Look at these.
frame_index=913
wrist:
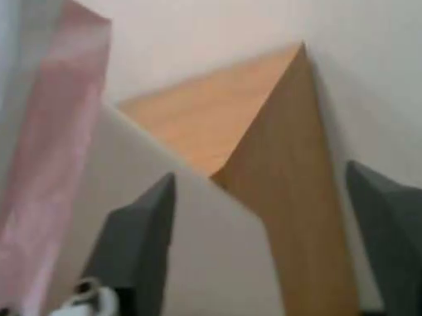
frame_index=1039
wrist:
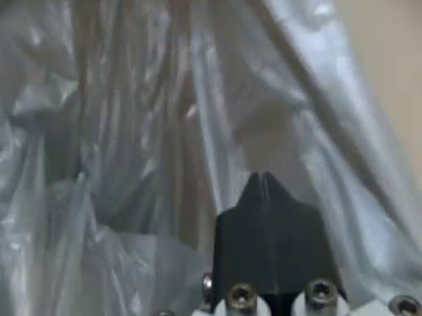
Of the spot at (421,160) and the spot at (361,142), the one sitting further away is the spot at (421,160).
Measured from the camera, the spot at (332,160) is 146mm away.
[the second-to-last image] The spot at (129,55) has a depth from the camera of 741mm.
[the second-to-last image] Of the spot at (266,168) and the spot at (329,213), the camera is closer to the spot at (266,168).
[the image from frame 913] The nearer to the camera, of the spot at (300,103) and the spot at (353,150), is the spot at (300,103).
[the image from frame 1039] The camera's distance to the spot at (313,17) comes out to 154mm.
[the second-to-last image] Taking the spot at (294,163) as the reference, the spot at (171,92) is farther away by 142mm.
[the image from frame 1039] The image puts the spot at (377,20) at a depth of 354mm.
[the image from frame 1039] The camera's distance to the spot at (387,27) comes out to 346mm.
